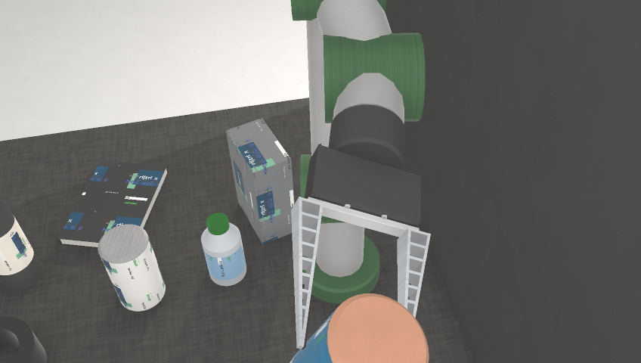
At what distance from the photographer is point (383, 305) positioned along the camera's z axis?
1.419 ft

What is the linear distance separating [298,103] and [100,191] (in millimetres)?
403

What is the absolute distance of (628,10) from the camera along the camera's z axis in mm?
405

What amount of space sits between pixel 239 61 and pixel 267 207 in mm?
1799

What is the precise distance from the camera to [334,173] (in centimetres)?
54.0

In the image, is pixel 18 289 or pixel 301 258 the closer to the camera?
pixel 301 258

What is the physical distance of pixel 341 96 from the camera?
60.1 cm

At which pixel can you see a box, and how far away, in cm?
(262, 179), 87.5 cm

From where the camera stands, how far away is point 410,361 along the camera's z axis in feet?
1.362

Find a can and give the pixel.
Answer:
(132, 267)

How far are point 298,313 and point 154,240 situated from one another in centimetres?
57.1

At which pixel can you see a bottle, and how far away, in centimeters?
[224,250], 86.3 centimeters

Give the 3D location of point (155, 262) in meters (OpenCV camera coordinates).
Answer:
(-0.228, 0.112, 0.862)

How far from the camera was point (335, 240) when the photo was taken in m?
0.826

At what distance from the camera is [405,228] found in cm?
54.0

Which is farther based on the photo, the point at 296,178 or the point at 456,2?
the point at 296,178

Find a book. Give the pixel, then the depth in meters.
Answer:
(113, 201), 1.021 meters

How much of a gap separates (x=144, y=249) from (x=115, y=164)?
0.313 m

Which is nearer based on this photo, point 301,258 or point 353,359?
point 353,359

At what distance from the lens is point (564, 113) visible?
0.504 meters

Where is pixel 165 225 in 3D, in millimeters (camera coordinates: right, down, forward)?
(-250, 71, 1004)
